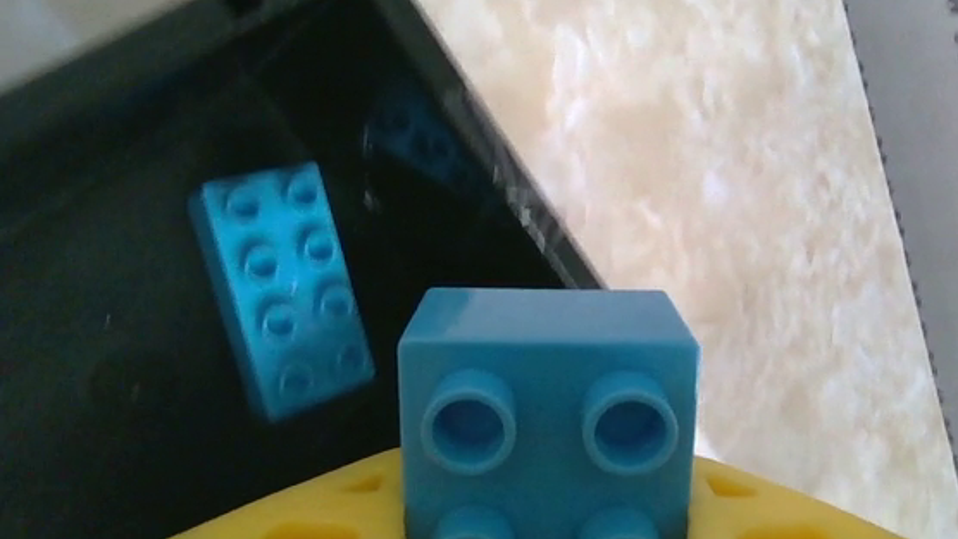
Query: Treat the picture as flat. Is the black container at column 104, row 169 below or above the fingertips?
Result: Above
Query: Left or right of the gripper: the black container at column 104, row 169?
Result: Left
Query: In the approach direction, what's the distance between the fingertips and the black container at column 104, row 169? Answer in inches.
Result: 3.8 inches
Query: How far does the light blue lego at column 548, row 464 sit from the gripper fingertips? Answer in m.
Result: 0.023 meters
